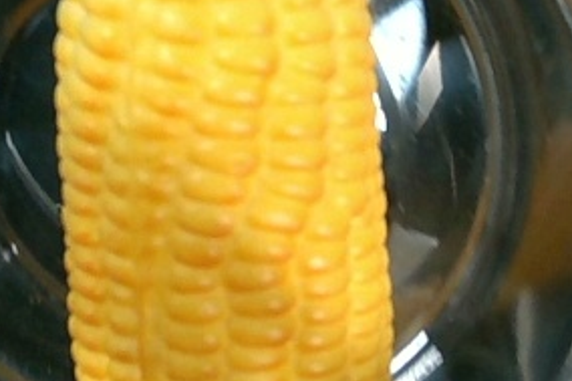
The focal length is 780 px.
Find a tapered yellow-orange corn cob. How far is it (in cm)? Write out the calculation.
Pixel: (220, 178)
Opposite edges: (58, 168), (380, 147)
Apparent size = √((380 - 58)² + (168 - 147)²) = 323 px
Physical size ≈ 4.2 cm
Distance = focal length · physical size / apparent size = 780 · 4.2 / 323 = 10.1 cm
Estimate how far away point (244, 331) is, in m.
0.101
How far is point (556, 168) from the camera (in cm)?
18.1
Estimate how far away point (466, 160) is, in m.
0.218
